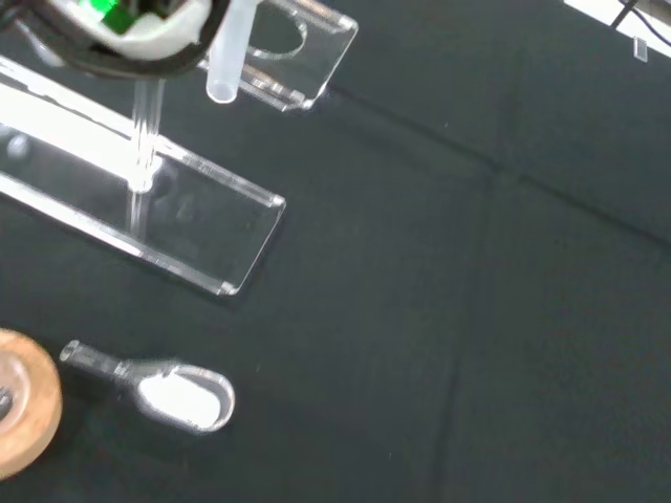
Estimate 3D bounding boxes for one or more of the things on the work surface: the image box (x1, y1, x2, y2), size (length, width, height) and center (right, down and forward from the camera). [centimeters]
- clear plastic spoon: [60, 341, 235, 434], [10.5, 3.2, 2.4], [-11.4, 8.2, 38.8] cm

